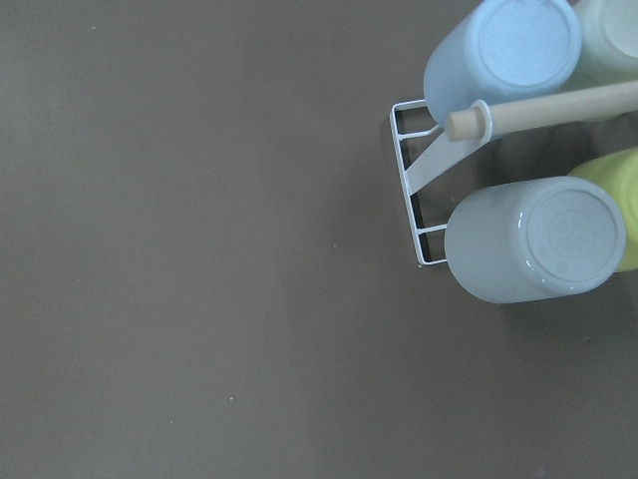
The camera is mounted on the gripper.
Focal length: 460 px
How far is the spot at pixel (188,29) from where the picture was taken?
1. 0.393m 2. 0.825m 3. 0.187m 4. 0.089m

1

Determine the additional camera distance of the spot at pixel (589,144) over the spot at pixel (491,114).
1. 0.358m 2. 0.177m

2

The spot at pixel (448,383) — depth?
1. 0.241m 2. 0.373m

2

Estimate the camera's range to the spot at pixel (410,396).
1. 0.561m 2. 0.846m 3. 0.372m 4. 0.247m

3

